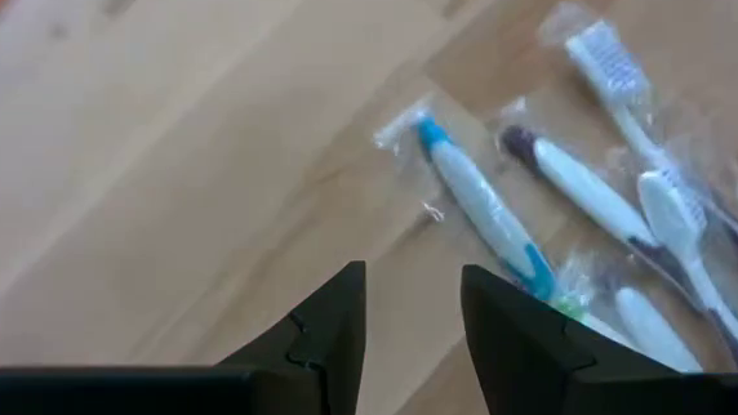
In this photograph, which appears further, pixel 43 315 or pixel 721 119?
pixel 721 119

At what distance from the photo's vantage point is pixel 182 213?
15.9cm

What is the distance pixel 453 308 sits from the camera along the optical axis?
0.532ft

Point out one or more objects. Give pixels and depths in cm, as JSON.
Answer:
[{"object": "blue-and-white toothbrush", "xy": [484, 213], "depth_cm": 16.2}]

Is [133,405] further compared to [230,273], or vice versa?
[230,273]

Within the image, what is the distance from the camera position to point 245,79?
164 mm

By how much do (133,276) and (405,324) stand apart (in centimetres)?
10.4

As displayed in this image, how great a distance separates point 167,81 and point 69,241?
0.07 metres

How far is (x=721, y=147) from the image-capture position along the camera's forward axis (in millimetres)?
175

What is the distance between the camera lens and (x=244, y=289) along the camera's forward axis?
0.16 metres

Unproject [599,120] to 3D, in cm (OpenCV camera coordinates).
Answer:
(9.6, -3.6, 17.2)

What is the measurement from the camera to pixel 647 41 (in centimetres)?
17.7

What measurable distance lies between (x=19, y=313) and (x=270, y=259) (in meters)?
0.09

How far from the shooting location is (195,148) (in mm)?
161

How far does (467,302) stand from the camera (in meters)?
0.10

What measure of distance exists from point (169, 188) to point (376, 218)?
0.260ft

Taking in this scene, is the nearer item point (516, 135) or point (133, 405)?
point (133, 405)

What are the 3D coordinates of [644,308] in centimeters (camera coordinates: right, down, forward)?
(11.0, 4.0, 16.3)
